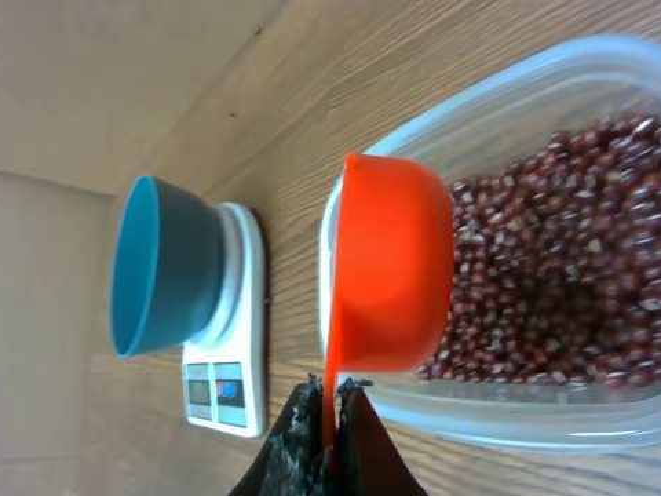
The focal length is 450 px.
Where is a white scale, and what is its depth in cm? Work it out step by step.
Pixel: (223, 352)
Edges: (223, 204), (223, 431)
Span in pixels = 431 - 204 = 227 px
Actual span ≈ 21.1 cm
Depth = focal length · actual span / span in pixels = 450 · 21.1 / 227 = 41.8 cm
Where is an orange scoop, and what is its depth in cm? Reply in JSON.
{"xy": [394, 239], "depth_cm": 10.2}
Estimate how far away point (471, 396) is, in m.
0.18
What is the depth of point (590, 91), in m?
0.14
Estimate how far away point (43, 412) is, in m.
1.00
